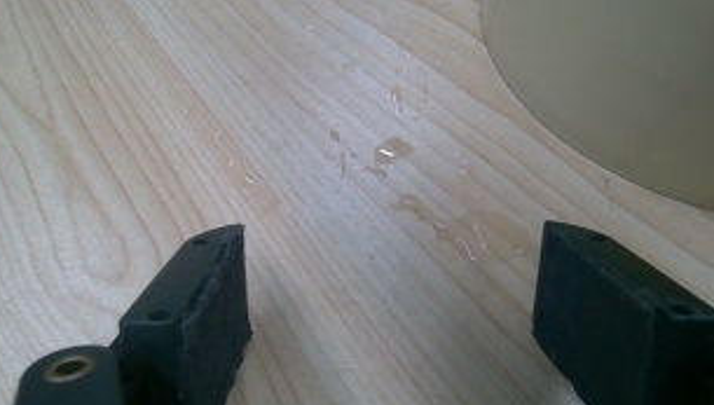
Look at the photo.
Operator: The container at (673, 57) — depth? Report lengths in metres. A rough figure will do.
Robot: 0.10
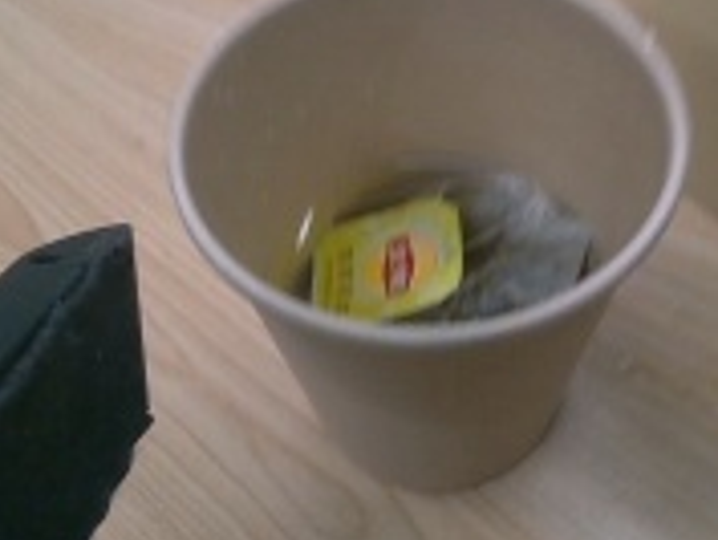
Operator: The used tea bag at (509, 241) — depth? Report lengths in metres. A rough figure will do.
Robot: 0.17
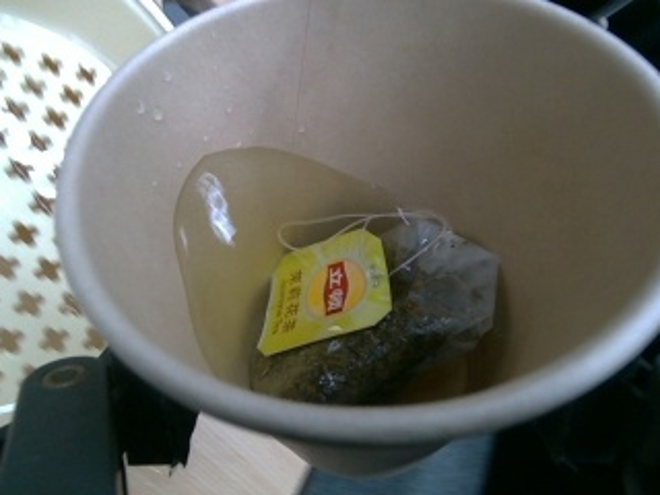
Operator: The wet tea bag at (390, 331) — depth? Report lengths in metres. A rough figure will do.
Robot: 0.10
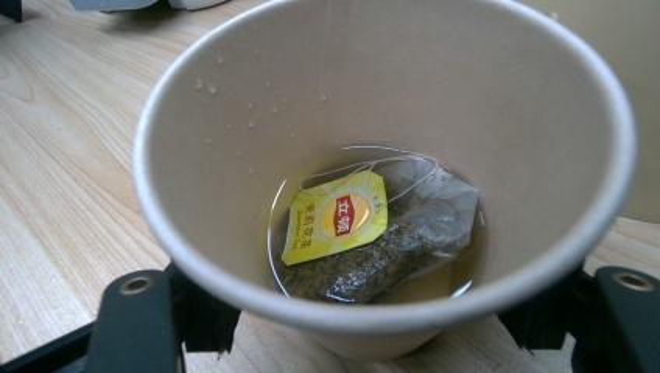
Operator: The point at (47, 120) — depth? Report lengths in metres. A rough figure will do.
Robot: 0.20
